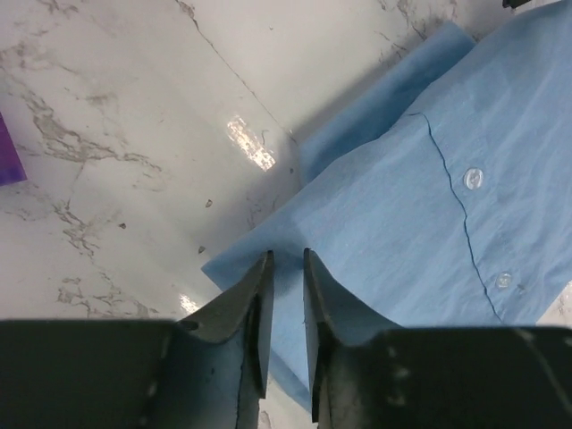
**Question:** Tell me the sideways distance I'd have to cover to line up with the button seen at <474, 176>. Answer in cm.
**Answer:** 10.0 cm right

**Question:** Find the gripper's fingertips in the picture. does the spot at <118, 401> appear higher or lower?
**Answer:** lower

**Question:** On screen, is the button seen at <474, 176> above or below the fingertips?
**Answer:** above

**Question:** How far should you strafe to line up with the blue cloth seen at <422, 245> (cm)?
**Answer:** 7.1 cm right

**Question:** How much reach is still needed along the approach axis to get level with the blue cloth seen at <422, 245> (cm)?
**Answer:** 2.4 cm

